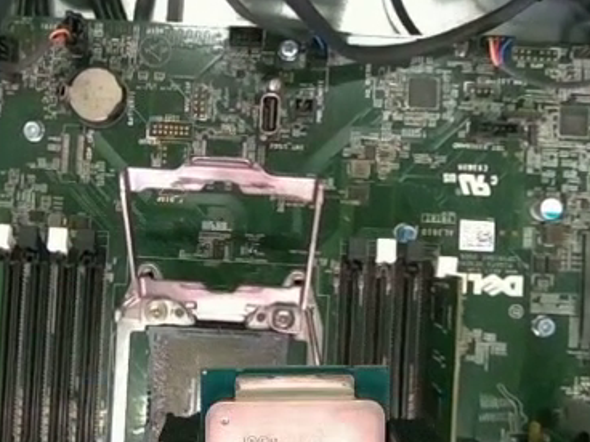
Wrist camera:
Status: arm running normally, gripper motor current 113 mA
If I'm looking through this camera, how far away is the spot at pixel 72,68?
About 9.3 in.
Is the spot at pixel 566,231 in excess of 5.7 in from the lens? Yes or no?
Yes.
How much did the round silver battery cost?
The photo can't tell me what the battery cost.
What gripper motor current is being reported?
The reported gripper motor current is 113 mA.
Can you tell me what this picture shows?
It shows a green Dell computer motherboard seen from above, with an open processor socket, memory slots, a round coin battery and a processor held at the bottom edge.
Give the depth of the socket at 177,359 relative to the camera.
About 9.2 in.
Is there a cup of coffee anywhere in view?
No, there isn't.
